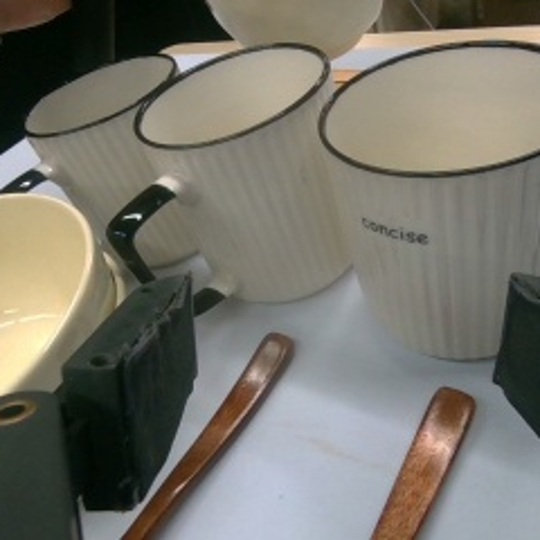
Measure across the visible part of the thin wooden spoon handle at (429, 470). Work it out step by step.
Real size: about 1.3 cm
Edge pixels: (406, 460), (443, 477)
Size in pixels = sqrt((443 - 406)^2 + (477 - 460)^2) = 41 px
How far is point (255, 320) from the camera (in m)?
0.243
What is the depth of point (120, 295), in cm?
18.4
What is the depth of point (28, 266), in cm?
21.2
